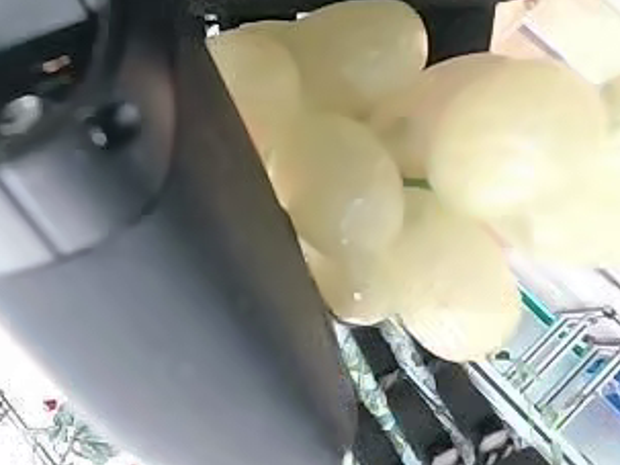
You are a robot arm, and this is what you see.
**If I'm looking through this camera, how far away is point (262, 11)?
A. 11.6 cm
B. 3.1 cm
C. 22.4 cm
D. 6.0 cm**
A

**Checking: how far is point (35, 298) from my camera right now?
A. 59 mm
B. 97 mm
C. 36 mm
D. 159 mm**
A

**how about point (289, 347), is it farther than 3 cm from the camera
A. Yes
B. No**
A

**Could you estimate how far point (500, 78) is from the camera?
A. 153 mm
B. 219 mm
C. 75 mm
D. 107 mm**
D

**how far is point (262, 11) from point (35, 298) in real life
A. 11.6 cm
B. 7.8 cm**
B

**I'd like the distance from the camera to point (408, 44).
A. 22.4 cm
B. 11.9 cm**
B

